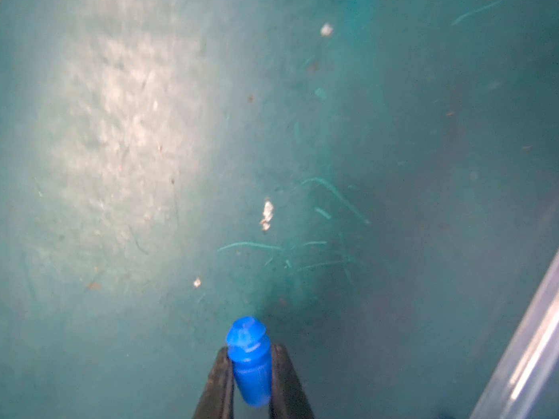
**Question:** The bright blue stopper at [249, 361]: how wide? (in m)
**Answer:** roughly 0.012m

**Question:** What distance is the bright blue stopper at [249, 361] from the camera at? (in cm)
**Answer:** roughly 8.2cm

